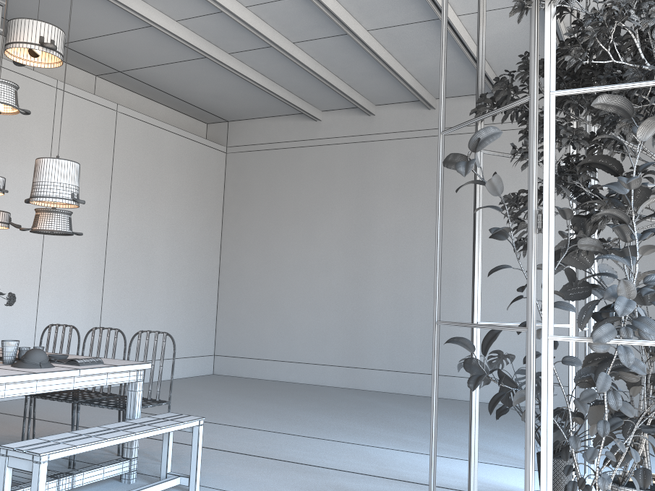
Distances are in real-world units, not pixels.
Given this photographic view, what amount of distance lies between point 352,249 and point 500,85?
614 cm

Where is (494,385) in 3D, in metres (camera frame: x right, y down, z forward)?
(2.26, 1.89, 8.63)

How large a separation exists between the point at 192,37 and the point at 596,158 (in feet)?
17.2

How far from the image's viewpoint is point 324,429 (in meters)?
6.40

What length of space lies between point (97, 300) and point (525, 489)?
22.8 feet

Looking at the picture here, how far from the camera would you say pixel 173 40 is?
25.3ft

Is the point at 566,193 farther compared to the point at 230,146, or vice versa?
the point at 230,146

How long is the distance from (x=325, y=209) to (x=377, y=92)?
6.54 feet

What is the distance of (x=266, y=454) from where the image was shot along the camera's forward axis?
17.2 feet

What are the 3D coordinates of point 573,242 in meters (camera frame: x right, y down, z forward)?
(1.42, -0.01, 3.66)

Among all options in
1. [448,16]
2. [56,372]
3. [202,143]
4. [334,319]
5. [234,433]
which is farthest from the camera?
[202,143]

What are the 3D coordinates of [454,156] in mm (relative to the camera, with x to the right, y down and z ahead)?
(632, -445, 3177)

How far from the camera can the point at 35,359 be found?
3836 mm

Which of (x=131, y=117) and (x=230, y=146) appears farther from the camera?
(x=230, y=146)

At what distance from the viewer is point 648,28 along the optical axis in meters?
2.98

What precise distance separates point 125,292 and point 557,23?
6.45 meters

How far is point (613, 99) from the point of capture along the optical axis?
2.68 m

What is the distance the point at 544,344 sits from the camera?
283 centimetres

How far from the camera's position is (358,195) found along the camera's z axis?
32.3 ft

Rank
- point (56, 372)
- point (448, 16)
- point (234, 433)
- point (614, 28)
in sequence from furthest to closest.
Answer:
1. point (448, 16)
2. point (234, 433)
3. point (56, 372)
4. point (614, 28)

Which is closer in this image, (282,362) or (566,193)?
(566,193)

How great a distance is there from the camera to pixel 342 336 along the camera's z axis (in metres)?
9.74

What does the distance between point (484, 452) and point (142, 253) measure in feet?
18.8
